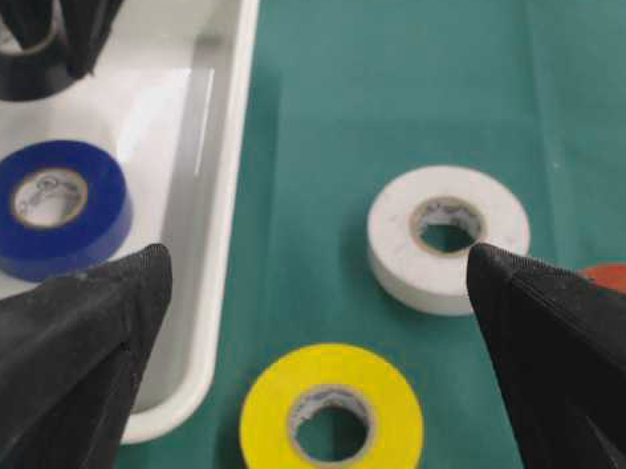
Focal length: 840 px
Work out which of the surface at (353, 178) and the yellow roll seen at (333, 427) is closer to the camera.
yellow roll seen at (333, 427)

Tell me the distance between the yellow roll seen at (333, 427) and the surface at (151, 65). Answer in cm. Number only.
25.1

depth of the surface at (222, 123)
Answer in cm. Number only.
42.6

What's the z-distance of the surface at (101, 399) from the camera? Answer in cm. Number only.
13.6

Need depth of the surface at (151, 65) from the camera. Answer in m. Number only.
0.499

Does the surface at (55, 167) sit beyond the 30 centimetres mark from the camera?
Yes

